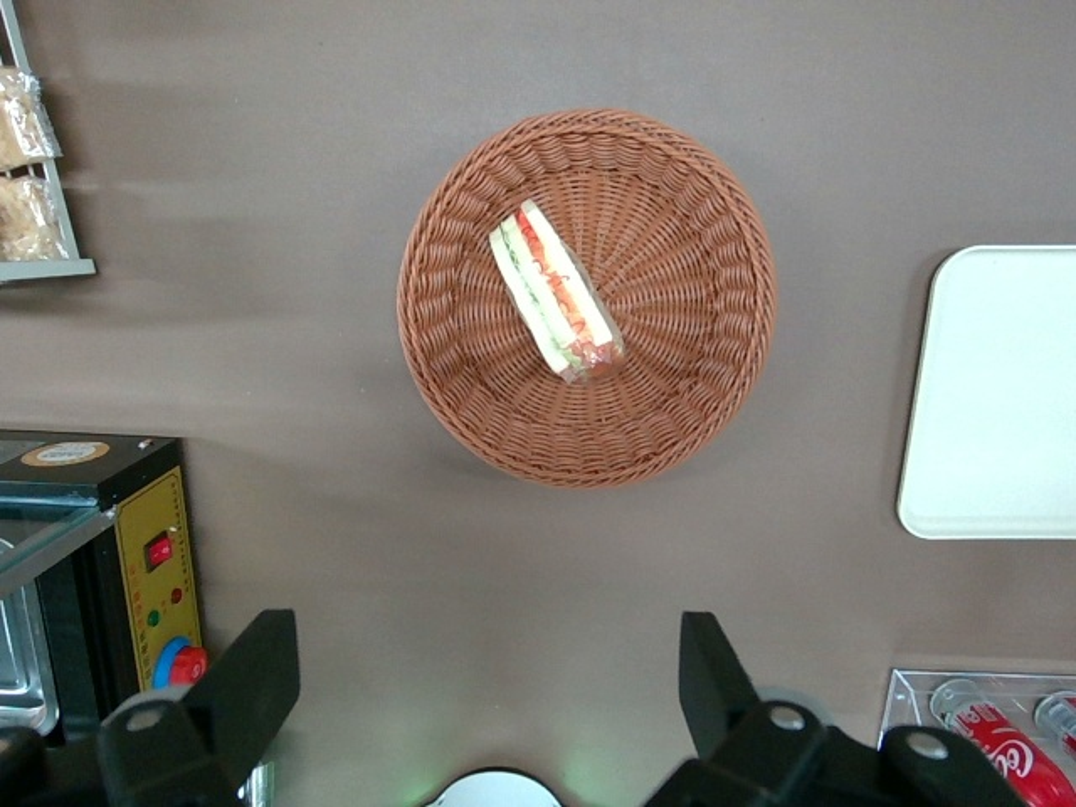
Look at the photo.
### which is deeper the sandwich or the round reddish-brown wicker basket
Answer in JSON.
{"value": "round reddish-brown wicker basket"}

### Do you know how wide the round reddish-brown wicker basket is? I need it in cm. Answer in JSON.
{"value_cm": 29.1}

### width check, the sandwich vs 2 centimeters: is it wider
Answer in JSON.
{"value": true}

### Camera-to-cream tray range? I need it in cm. Answer in JSON.
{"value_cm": 57.4}

